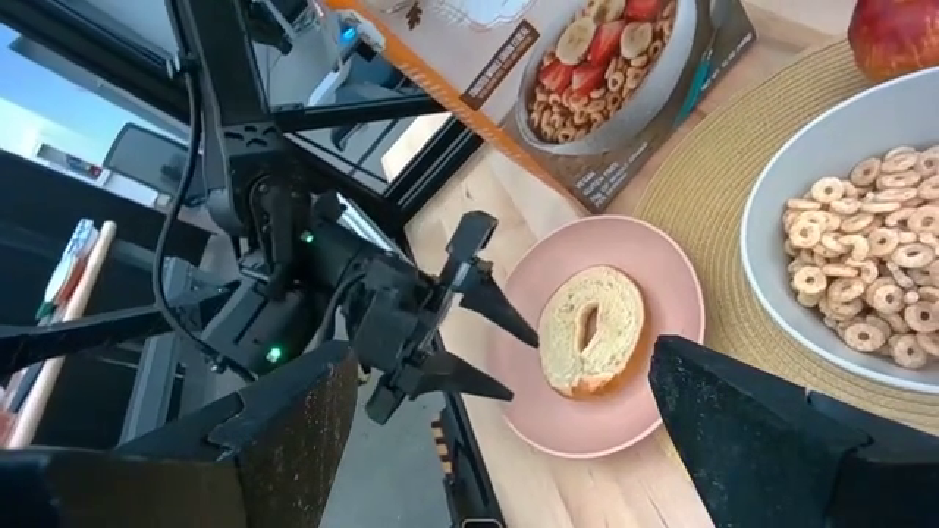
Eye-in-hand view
Q1. How much approach distance remains between the fingertips and the red apple at [895, 24], in mm? No need to be exact. Tell me briefly.
A1. Looks like 190 millimetres.

Q2. Where does the red apple at [895, 24] sit laterally compared with the fingertips, in mm? No need to be exact. Tell me briefly.
A2. Maybe 221 millimetres right.

Q3. Find the gripper-frame vertical offset from the pointing axis to the red apple at [895, 24]. (in mm) No need to be exact. Answer in a sentence.
A3. Move 89 millimetres up.

